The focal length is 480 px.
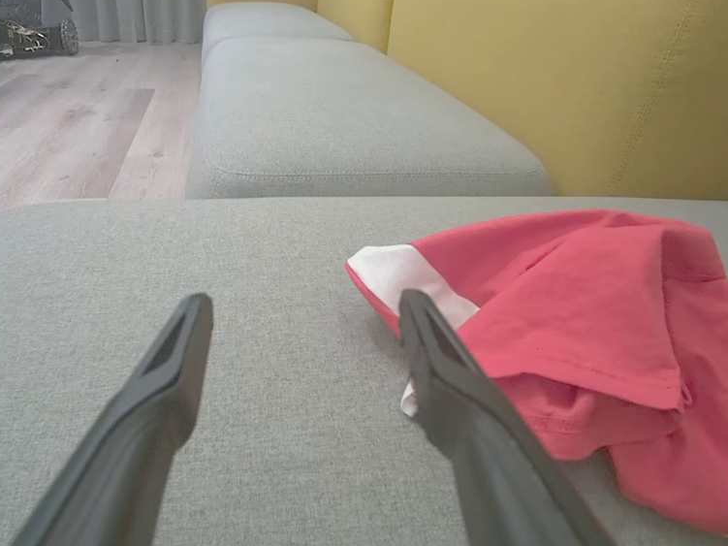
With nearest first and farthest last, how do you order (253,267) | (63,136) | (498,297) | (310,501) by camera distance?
(310,501) < (498,297) < (253,267) < (63,136)

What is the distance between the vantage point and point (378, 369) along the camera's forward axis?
29.2 centimetres

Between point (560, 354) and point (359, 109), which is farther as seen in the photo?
point (359, 109)

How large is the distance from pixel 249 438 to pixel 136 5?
3854 mm

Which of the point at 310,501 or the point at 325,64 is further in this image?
the point at 325,64

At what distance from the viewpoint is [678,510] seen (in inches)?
9.03

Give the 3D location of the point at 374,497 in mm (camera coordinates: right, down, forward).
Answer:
(5, 108, 230)

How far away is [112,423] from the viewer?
0.07 metres

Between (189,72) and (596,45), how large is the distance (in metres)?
2.40

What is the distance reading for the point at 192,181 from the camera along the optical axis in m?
0.70

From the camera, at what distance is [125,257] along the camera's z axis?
364mm

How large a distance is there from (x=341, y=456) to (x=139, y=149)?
62.35 inches

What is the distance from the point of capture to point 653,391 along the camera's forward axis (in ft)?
0.76

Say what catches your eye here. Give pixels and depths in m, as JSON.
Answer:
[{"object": "mustard-yellow upholstered backrest", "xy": [614, 60], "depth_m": 0.719}]

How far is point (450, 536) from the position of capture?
223 mm

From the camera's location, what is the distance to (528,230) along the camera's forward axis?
291 mm

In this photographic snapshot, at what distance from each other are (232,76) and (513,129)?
59.8 cm

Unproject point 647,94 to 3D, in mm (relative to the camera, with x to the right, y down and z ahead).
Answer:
(388, -247, 690)
